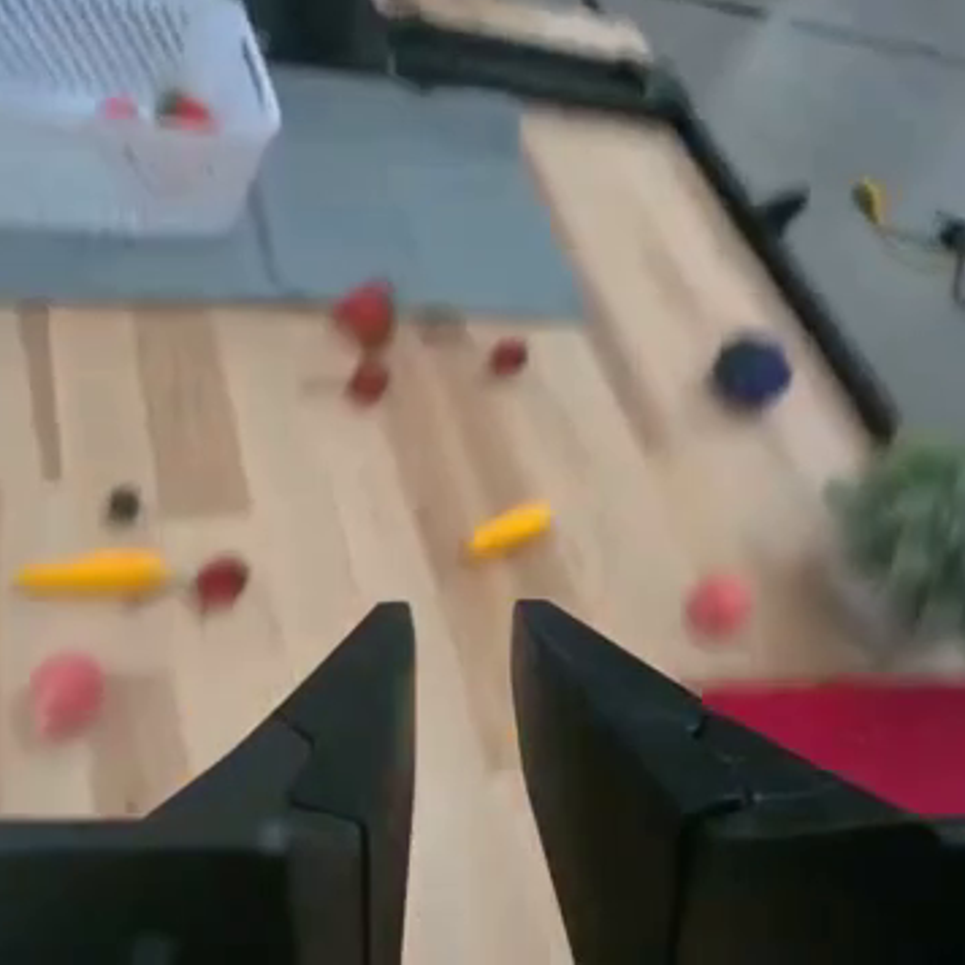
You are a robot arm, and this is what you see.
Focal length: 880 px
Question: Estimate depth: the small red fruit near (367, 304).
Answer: 52.5 cm

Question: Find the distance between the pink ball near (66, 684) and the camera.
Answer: 34.2 cm

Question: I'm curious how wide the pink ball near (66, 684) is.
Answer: 2.7 cm

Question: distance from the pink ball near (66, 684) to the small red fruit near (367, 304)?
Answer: 28.4 cm

